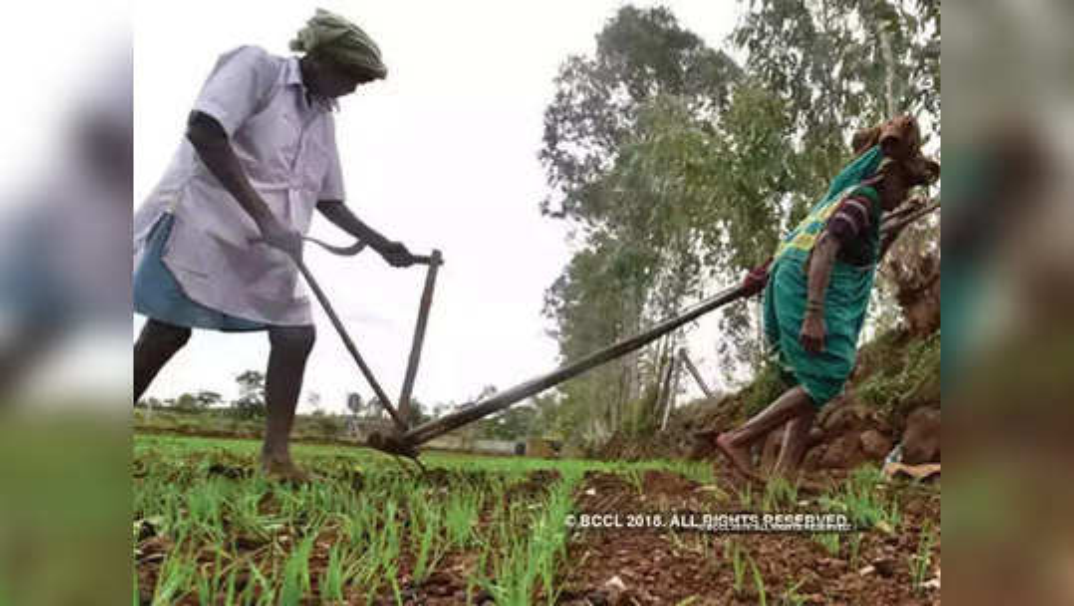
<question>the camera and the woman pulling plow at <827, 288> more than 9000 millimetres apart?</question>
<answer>No</answer>
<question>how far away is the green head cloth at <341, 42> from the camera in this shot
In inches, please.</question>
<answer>141.4 inches</answer>
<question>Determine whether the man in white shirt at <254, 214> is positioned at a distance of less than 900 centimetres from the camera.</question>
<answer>Yes</answer>
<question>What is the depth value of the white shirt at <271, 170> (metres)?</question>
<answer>3.612 metres</answer>
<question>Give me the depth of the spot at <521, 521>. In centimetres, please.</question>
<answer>361.2 centimetres</answer>
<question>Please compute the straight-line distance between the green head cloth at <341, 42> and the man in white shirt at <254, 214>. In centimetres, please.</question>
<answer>63.1 centimetres</answer>
